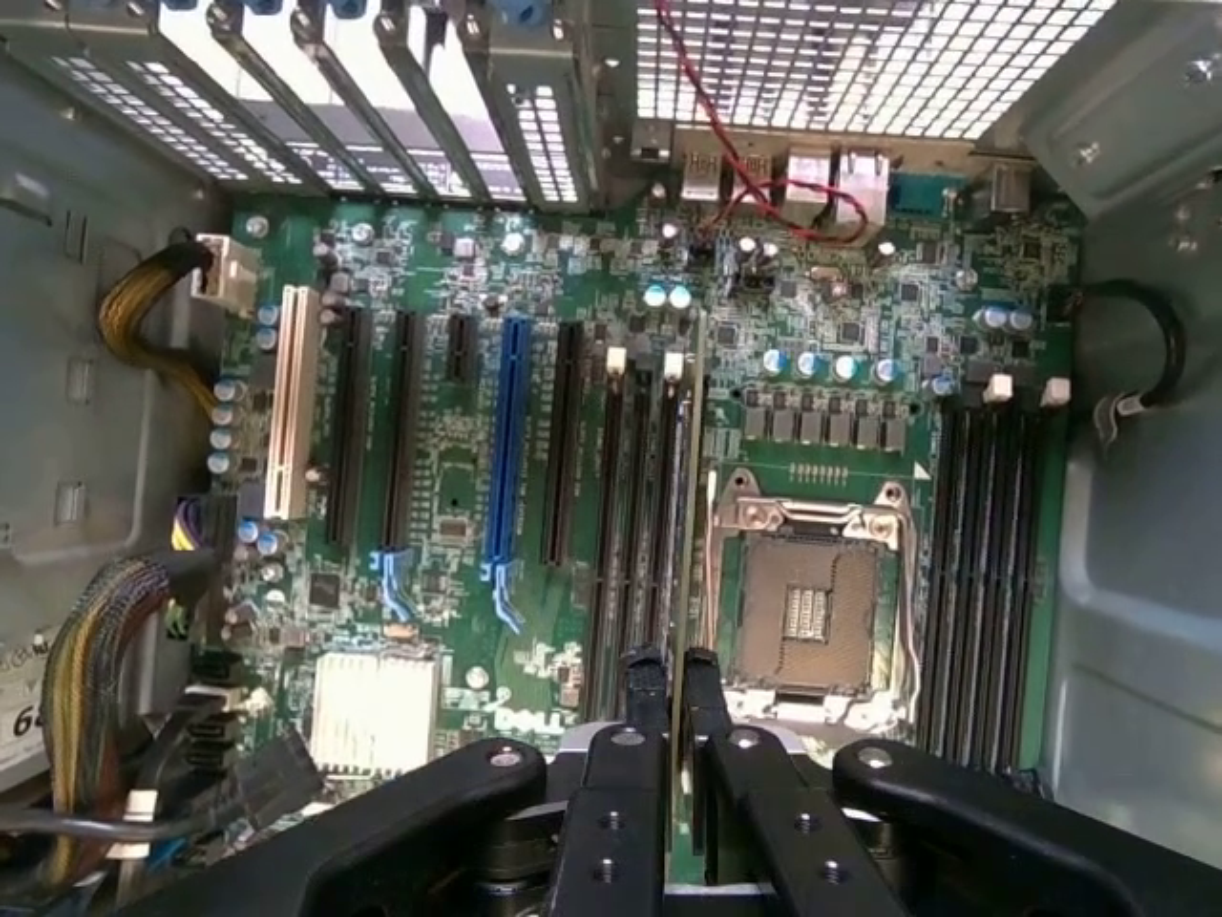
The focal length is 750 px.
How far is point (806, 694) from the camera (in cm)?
27.6
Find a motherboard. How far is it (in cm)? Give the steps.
Location: (527, 447)
Edge pixels: (237, 501), (1059, 470)
Size in the image = sqrt((1059 - 237)^2 + (501 - 470)^2) = 823 px
Real size: about 30.7 cm
Distance = focal length * real size / size in the image = 750 * 30.7 / 823 = 28.0 cm
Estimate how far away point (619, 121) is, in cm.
24.7
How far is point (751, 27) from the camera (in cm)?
18.4
